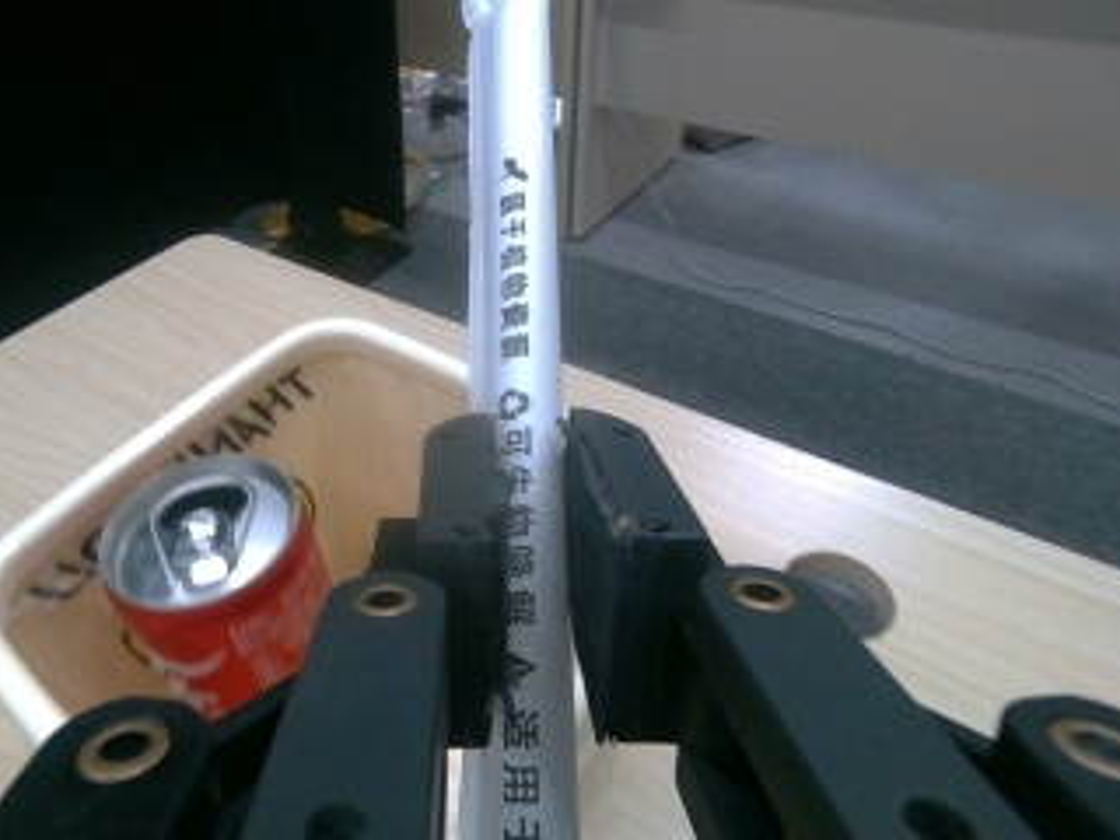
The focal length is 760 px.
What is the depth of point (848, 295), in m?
1.526
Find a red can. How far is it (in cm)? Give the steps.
Location: (208, 547)
Endpoints: (132, 628), (310, 524)
Apparent size = √((310 − 132)² + (628 − 524)²) = 206 px
Actual size ≈ 5.1 cm
Distance from the camera = focal length × actual size ÷ apparent size = 760 × 5.1 ÷ 206 = 18.8 cm
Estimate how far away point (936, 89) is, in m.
1.180
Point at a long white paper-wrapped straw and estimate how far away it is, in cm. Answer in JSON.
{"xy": [516, 796], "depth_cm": 8.3}
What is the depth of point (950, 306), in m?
1.484
